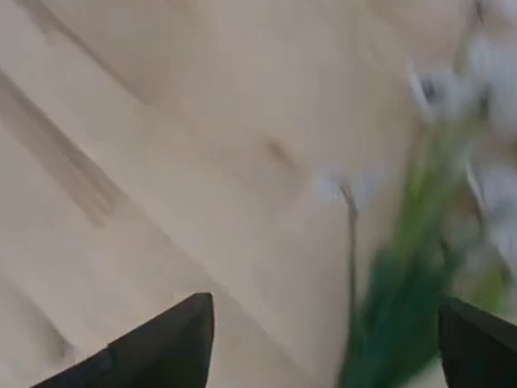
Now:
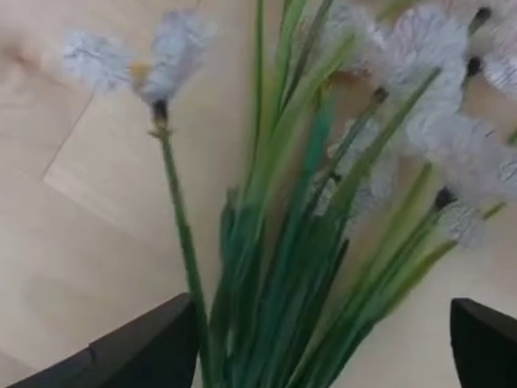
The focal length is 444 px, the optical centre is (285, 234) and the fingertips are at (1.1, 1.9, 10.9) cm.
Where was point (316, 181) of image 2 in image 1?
[432, 246]
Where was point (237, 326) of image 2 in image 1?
[369, 328]
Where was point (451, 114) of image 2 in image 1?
out of view
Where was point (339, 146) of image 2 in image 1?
[450, 231]
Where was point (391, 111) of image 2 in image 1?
[484, 223]
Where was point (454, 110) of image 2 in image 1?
out of view
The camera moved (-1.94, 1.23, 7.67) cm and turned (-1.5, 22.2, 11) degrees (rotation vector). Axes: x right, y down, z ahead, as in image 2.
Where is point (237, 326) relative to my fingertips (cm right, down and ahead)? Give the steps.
Match in image 1: (369, 328)
Lens distortion: small
Without the rotation = (369, 328) rotated by (1.5, -22.2, -11) degrees = (211, 314)
Disparity in x = 211 - 237 = -26 px
Pixels from centre = 211 - 285 = -74 px
Depth = (focal length · move right - pixels from centre · move ahead) / disparity = (444 · (-1.94) - (-74) · 7.67) / (-26) = (-861.36 - (-567.58)) / (-26) = -293.78 / (-26) = 11.3 cm
Right of the camera = (x - centre x) · depth / focal length = (237 - 285) · 11.3 / 444 = -1.2 cm
Down from the camera = (y - centre y) · depth / focal length = (326 - 234) · 11.3 / 444 = 2.3 cm
From the fingertips = (right, down, depth) - fingertips = (-1.2, 2.3, 11.3) - (1.1, 1.9, 10.9) = (-2.3, 0.4, 0.4) cm
Between the fingers? maybe
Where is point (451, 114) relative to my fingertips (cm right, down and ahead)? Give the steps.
Match in image 1: out of view, so can't triangulate
Depth ≈ 10.1 cm
Right of the camera = (x - centre x) · depth / focal length = (451 - 285) · 10.1 / 444 = 3.8 cm
Down from the camera = (y - centre y) · depth / focal length = (114 - 234) · 10.1 / 444 = -2.7 cm
From the fingertips = (right, down, depth) - fingertips = (3.8, -2.7, 10.1) - (1.1, 1.9, 10.9) = (2.7, -4.6, -0.8) cm
Between the fingers? no
